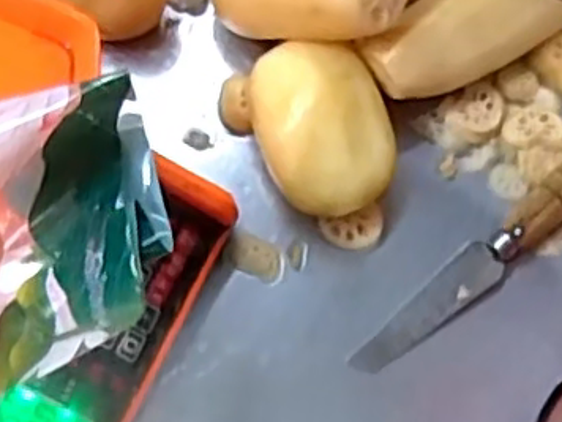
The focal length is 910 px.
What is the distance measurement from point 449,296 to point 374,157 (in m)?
0.10

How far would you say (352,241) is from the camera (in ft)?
1.82

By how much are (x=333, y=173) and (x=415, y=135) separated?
0.09m

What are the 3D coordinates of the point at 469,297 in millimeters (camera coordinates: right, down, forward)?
(112, 51, 542)

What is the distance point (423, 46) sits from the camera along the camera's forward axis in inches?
21.05

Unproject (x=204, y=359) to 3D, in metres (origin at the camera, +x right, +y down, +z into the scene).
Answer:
(-0.044, 0.086, 0.533)

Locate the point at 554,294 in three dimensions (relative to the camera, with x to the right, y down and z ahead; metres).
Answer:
(0.166, 0.051, 0.550)

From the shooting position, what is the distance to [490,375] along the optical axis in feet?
1.75

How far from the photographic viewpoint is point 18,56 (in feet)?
1.53

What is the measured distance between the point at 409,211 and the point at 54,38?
0.783 feet

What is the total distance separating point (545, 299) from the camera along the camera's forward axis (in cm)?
54.9

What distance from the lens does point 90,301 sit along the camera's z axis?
38.9cm

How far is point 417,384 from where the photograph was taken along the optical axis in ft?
1.75

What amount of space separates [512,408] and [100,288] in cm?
26.2

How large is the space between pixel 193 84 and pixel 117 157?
0.19 m

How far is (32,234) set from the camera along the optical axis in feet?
1.36

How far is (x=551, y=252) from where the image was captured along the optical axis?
0.56 metres

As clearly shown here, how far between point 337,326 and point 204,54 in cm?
20.0
